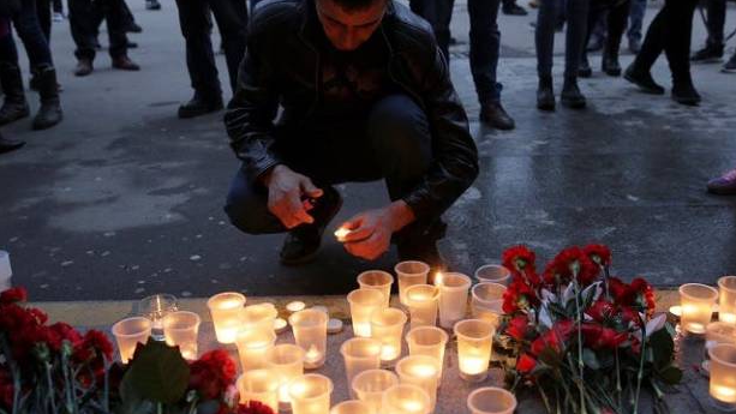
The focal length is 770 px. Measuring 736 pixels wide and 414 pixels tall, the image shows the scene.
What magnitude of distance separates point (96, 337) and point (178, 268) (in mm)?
1294

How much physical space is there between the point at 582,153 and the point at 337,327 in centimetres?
258

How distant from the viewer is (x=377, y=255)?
2485 millimetres

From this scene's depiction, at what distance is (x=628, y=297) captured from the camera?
82.3 inches

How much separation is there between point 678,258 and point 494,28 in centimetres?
231

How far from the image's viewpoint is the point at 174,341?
2.24m

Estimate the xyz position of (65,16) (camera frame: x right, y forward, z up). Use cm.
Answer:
(-488, 1246, 308)

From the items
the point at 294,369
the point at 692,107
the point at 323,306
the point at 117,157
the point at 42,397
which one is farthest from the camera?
the point at 692,107

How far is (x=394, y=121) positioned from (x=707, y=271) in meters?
1.36

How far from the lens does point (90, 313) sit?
2.57 m

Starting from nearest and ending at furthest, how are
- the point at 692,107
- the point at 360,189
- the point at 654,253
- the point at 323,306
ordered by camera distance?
1. the point at 323,306
2. the point at 654,253
3. the point at 360,189
4. the point at 692,107

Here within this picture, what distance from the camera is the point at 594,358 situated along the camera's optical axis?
1884mm

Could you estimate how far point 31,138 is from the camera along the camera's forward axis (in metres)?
5.08

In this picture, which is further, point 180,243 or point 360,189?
point 360,189

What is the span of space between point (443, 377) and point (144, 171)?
9.06 feet

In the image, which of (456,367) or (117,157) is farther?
(117,157)

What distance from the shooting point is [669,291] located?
2613mm

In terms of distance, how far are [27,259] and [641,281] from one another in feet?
7.87

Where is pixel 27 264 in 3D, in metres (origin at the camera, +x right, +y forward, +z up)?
(-1.37, 3.13, -0.23)

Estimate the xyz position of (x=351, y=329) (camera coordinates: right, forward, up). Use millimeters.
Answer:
(-53, 2442, -388)

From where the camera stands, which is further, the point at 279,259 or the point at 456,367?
the point at 279,259

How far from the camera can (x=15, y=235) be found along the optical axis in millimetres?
3427

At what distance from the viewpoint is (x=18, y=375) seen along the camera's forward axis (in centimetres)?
165
